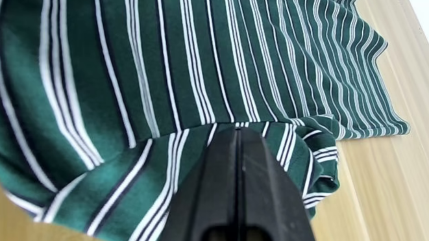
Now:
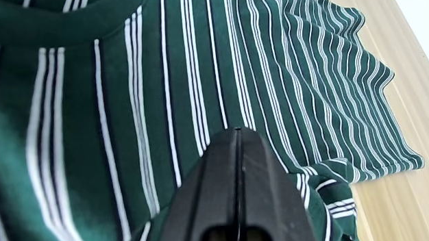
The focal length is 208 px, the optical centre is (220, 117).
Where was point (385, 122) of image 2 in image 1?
[375, 90]
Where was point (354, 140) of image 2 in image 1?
[343, 103]
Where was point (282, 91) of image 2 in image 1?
[275, 51]
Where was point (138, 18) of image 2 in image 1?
out of view
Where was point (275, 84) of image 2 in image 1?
[268, 43]
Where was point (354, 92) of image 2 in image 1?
[347, 59]
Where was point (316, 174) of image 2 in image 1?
[304, 125]
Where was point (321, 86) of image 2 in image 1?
[314, 50]
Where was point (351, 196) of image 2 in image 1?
[334, 145]
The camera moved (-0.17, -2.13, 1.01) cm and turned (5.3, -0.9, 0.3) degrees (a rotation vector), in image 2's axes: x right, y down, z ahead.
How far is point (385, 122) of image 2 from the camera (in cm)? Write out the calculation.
Same point in image 1: (375, 90)
Lens distortion: small
Corrected for the turn = (375, 90) rotated by (-5.3, 0.9, -0.3) degrees = (379, 108)
Disparity in y = 108 - 122 = -14 px
Pixels from centre = 108 - 117 = -9 px
Depth = (focal length · move down - pixels from centre · move ahead) / disparity = (208 · (-2.13) - (-9) · 1.01) / (-14) = (-443.04 - (-9.09)) / (-14) = -433.95 / (-14) = 31.0 cm
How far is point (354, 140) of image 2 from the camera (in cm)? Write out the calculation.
Same point in image 1: (343, 103)
Lens distortion: small
Corrected for the turn = (343, 103) rotated by (-5.3, 0.9, -0.3) degrees = (347, 122)
Disparity in y = 122 - 140 = -18 px
Pixels from centre = 122 - 117 = 5 px
Depth = (focal length · move down - pixels from centre · move ahead) / disparity = (208 · (-2.13) - 5 · 1.01) / (-18) = (-443.04 - 5.05) / (-18) = -448.09 / (-18) = 24.9 cm
